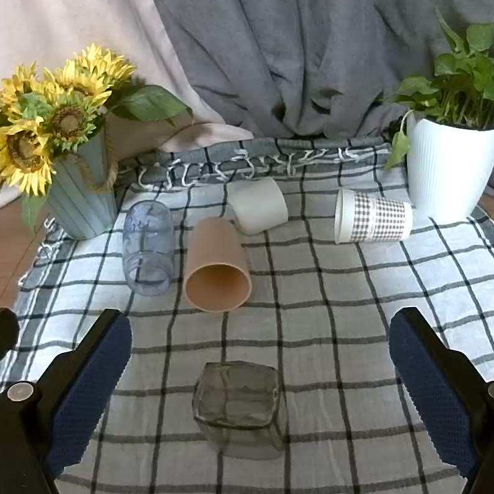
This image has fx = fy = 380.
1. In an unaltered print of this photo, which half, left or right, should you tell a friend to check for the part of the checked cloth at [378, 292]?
Right.
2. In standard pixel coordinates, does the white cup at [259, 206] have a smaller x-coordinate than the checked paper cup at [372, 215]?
Yes.
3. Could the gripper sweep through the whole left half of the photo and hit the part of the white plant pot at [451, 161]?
No.
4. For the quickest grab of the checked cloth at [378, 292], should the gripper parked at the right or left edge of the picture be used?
Right.
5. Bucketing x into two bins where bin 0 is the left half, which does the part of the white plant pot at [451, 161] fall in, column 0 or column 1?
Column 1.
